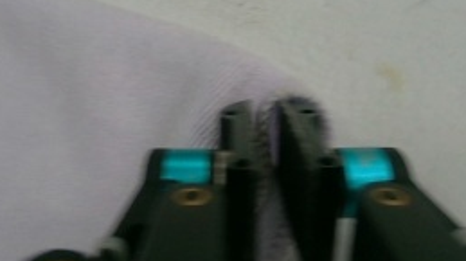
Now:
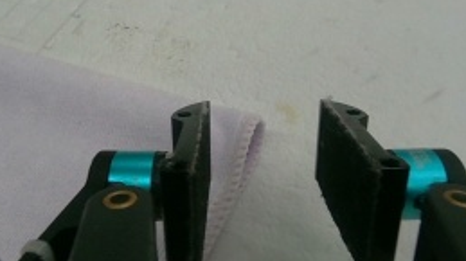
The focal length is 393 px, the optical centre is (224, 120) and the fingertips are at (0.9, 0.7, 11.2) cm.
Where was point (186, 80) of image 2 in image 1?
[261, 32]
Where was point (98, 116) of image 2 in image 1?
[151, 69]
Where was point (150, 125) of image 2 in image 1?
[211, 81]
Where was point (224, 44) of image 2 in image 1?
out of view
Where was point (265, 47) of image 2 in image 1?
out of view
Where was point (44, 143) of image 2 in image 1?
[91, 100]
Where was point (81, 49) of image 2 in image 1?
out of view
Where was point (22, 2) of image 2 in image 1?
out of view
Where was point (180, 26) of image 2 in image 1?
out of view
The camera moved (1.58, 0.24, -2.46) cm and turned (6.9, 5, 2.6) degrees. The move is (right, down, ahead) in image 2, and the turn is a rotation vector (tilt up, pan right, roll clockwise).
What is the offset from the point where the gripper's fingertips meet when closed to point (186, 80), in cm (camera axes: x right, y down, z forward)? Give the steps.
Same point in image 1: (261, 32)
Lens distortion: small
Without the rotation = (261, 32) rotated by (-6.9, -5, -2.6) degrees = (223, 80)
Shift in x = 223 − 186 = 37 px
Pixels from centre = 223 − 224 = -1 px
Depth = (focal length × move right − pixels from centre × move ahead) / shift = (393 × 1.58 − (-1) × (-2.46)) / 37 = (620.94 − 2.46) / 37 = 618.48 / 37 = 16.7 cm
Right of the camera = (x − centre x) × depth / focal length = (186 − 224) × 16.7 / 393 = -1.6 cm
Down from the camera = (y − centre y) × depth / focal length = (80 − 120) × 16.7 / 393 = -1.7 cm
Offset = (right, down, depth) − fingertips = (-1.6, -1.7, 16.7) − (0.9, 0.7, 11.2) = (-2.5, -2.4, 5.5) cm
Would closing now pinch that exact spot? no
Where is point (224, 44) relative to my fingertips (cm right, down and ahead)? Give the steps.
Same point in image 1: out of view, so can't triangulate
Estimated depth ≈ 17.4 cm
Right of the camera = (x − centre x) × depth / focal length = (224 − 224) × 17.4 / 393 = 0.0 cm
Down from the camera = (y − centre y) × depth / focal length = (44 − 120) × 17.4 / 393 = -3.4 cm
Offset = (right, down, depth) − fingertips = (0.0, -3.4, 17.4) − (0.9, 0.7, 11.2) = (-0.9, -4.1, 6.2) cm
Would closing now pinch that exact spot? no
